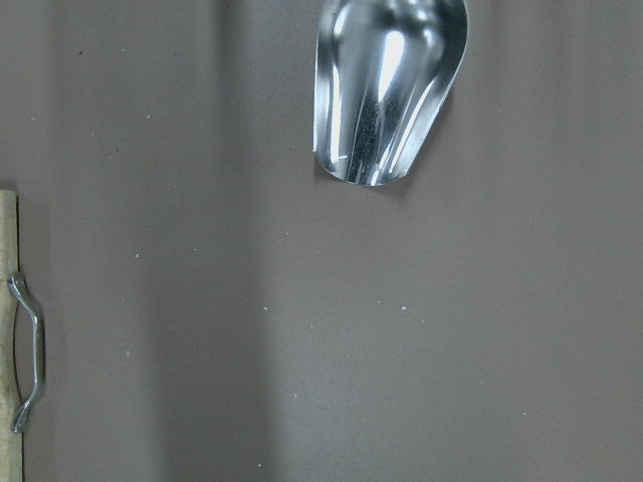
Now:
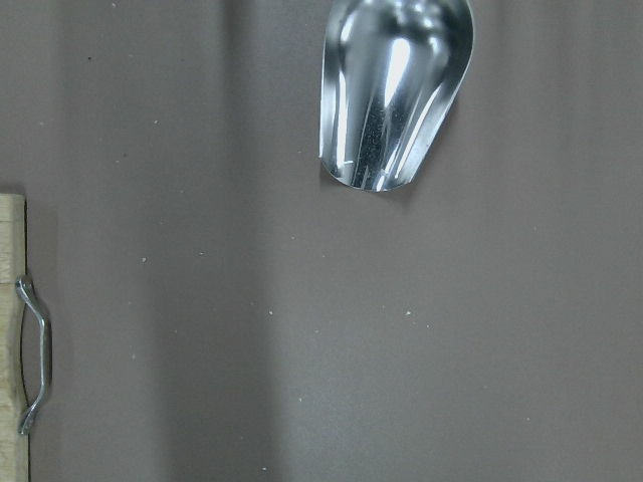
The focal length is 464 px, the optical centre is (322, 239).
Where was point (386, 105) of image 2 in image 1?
[380, 99]
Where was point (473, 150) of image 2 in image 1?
[468, 144]
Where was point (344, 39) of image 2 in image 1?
[337, 32]
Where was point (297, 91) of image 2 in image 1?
[291, 85]
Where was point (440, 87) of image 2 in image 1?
[434, 81]
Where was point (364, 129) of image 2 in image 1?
[358, 123]
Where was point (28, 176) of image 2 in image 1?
[20, 172]
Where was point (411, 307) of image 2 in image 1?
[406, 303]
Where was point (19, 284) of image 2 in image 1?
[11, 281]
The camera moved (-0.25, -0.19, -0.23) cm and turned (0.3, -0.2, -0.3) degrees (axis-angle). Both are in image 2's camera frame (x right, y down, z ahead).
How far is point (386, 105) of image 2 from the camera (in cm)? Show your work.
Same point in image 1: (380, 99)
Lens distortion: small
Corrected for the turn = (380, 99) rotated by (-0.3, 0.2, 0.3) degrees = (382, 102)
Shift in x = 382 - 386 = -4 px, too small to triangulate
Estimated depth ≈ 32.1 cm
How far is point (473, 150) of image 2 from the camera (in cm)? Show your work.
Same point in image 1: (468, 144)
Lens distortion: small
Corrected for the turn = (468, 144) rotated by (-0.3, 0.2, 0.3) degrees = (470, 147)
Shift in x = 470 - 473 = -3 px, too small to triangulate
Estimated depth ≈ 34.1 cm
